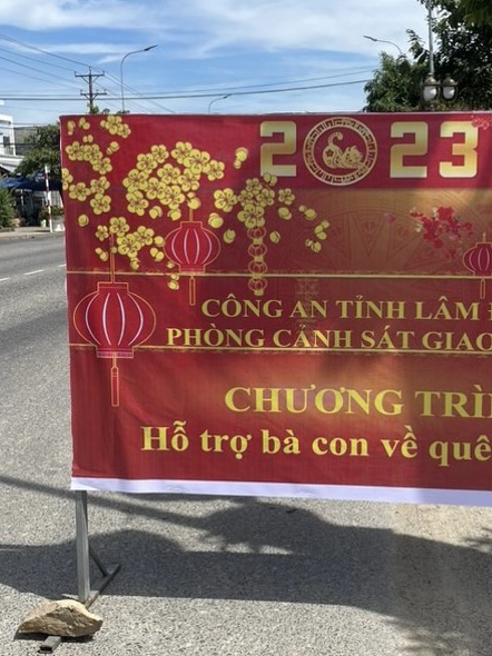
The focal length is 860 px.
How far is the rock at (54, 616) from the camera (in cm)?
335.2
